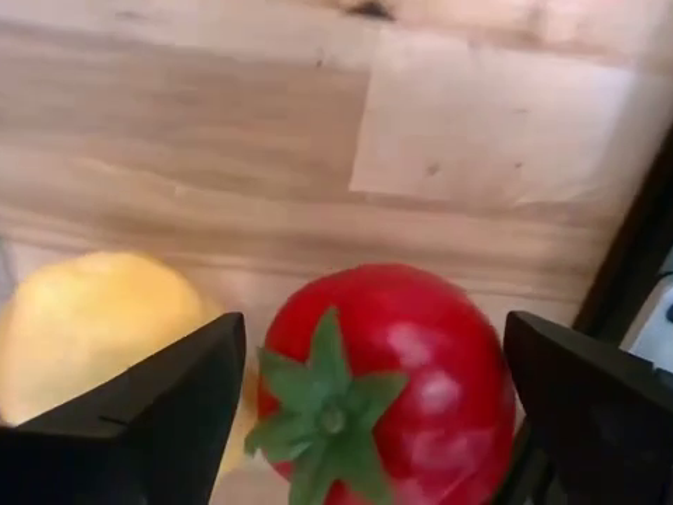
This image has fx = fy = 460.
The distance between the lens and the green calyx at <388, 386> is 9.3 cm.
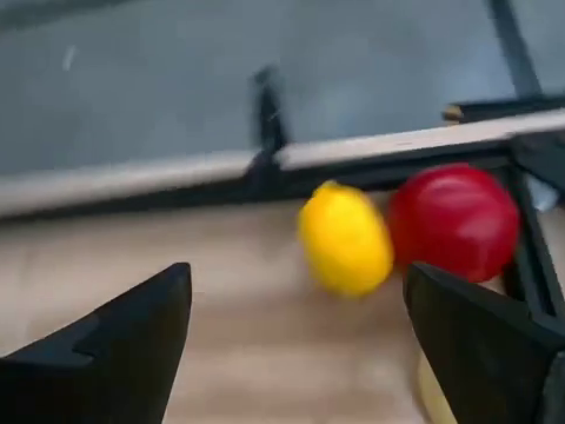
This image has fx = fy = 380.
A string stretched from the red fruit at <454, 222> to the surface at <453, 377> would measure 13.3 cm.
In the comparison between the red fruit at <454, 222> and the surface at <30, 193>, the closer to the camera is the red fruit at <454, 222>.
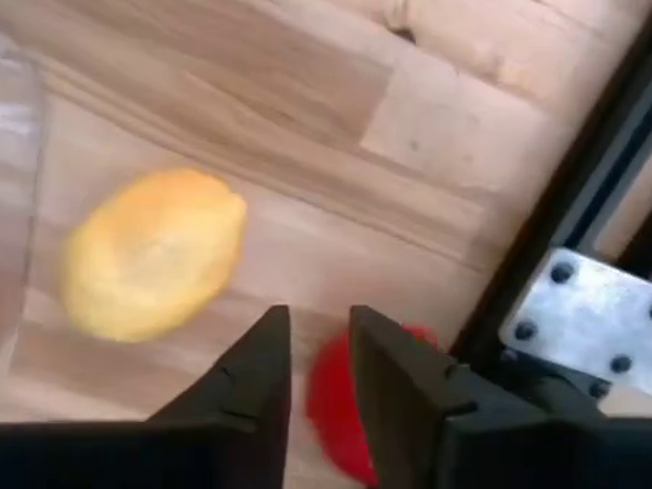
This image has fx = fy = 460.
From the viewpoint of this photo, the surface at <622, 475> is 3.9 cm away.
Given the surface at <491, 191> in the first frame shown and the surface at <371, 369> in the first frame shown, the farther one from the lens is the surface at <491, 191> in the first frame shown.
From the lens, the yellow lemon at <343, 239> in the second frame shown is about 21.7 cm away.
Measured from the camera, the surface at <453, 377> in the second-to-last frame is 8.5 cm away.
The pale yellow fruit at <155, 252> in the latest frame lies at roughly 14.9 cm from the camera.
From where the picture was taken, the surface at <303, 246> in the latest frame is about 21.3 cm away.
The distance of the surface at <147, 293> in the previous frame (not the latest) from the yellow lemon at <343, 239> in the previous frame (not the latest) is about 14.9 cm.
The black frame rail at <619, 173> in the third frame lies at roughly 20.3 cm from the camera.
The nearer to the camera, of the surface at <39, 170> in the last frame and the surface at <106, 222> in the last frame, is the surface at <106, 222> in the last frame.
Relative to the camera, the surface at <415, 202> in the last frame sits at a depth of 21.4 cm.
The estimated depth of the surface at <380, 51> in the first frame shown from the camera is 11.6 cm.
